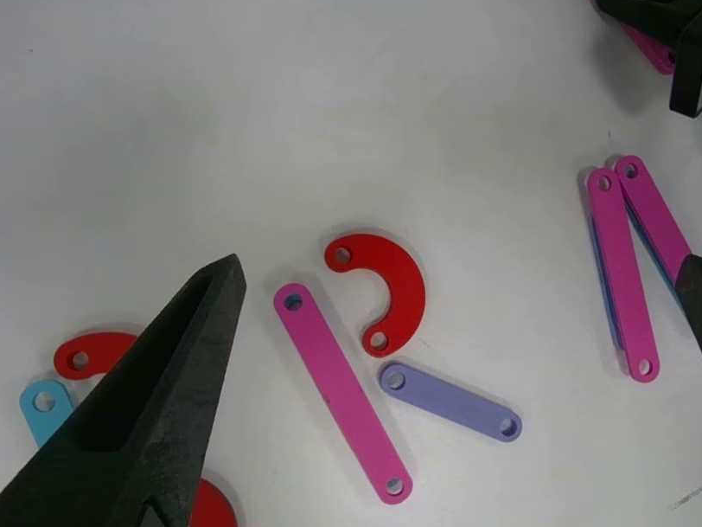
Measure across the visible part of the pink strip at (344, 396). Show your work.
True span: about 13.1 cm
Edge pixels: (284, 287), (401, 501)
Span in pixels = sqrt((401 - 284)^2 + (501 - 287)^2) = 244 px
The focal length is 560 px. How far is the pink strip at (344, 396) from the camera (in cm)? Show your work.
Distance from the camera = focal length * true span / span in pixels = 560 * 13.1 / 244 = 30.1 cm
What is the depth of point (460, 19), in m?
0.322
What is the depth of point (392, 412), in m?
0.310
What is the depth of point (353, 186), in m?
0.307
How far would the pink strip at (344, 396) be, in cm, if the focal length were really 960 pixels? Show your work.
Distance from the camera = focal length * true span / span in pixels = 960 * 13.1 / 244 = 51.5 cm
